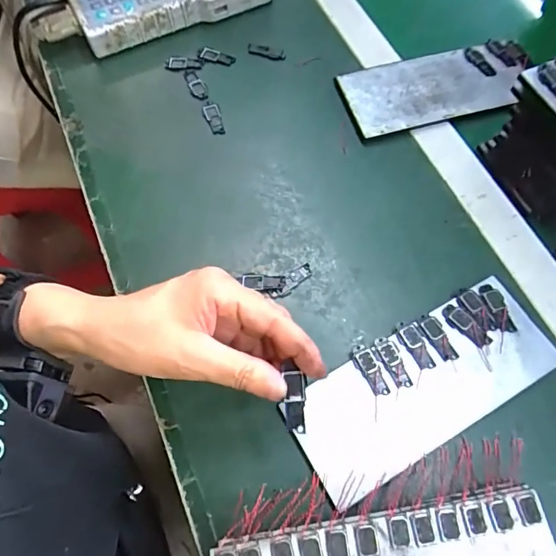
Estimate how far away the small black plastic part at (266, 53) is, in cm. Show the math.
Endpoints: (247, 46), (286, 57)
Physical size ≈ 4.1 cm
Size in pixels = √((286 - 247)² + (57 - 46)²) = 41 px
Focal length ≈ 440 px
Depth = focal length · physical size / size in pixels = 440 · 4.1 / 41 = 44.0 cm
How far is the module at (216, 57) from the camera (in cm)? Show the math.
Endpoints: (199, 51), (234, 63)
Physical size ≈ 3.8 cm
Size in pixels = √((234 - 199)² + (63 - 51)²) = 37 px
Depth = focal length · physical size / size in pixels = 440 · 3.8 / 37 = 45.2 cm
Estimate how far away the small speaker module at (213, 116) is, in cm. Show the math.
Endpoints: (209, 102), (216, 134)
Physical size ≈ 3.2 cm
Size in pixels = √((216 - 209)² + (134 - 102)²) = 33 px
Depth = focal length · physical size / size in pixels = 440 · 3.2 / 33 = 42.7 cm
